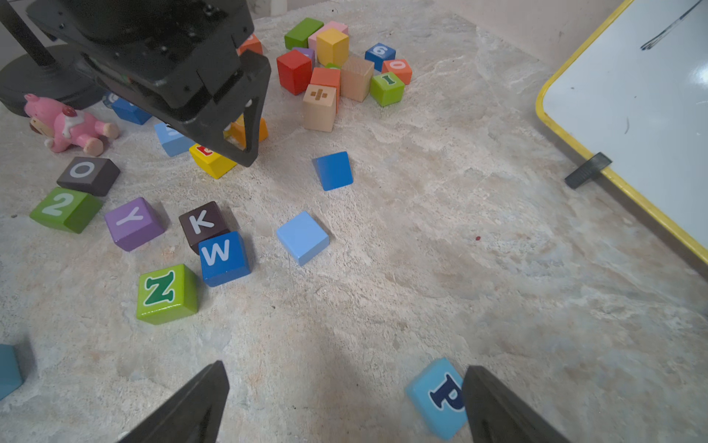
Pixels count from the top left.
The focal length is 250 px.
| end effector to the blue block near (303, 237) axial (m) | 0.113 |
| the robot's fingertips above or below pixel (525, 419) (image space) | above |
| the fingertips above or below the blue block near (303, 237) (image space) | below |
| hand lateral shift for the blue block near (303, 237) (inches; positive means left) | 1.3 |
